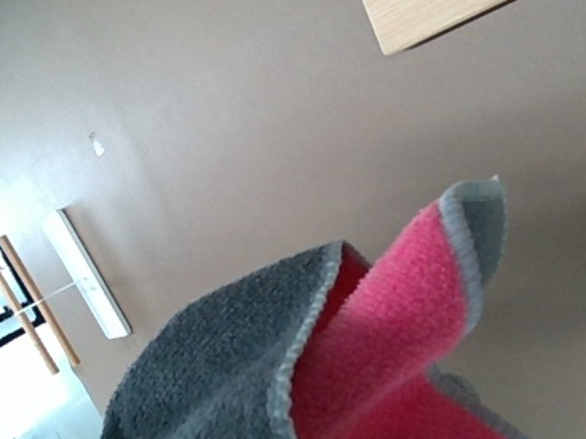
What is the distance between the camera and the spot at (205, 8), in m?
about 0.557 meters
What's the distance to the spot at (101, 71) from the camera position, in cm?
about 72.8 centimeters
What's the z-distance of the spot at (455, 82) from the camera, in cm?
about 41.3 centimeters
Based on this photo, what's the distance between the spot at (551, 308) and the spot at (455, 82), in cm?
about 17.0 centimeters
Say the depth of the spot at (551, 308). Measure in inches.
about 16.9 inches
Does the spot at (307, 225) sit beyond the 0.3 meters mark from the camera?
yes
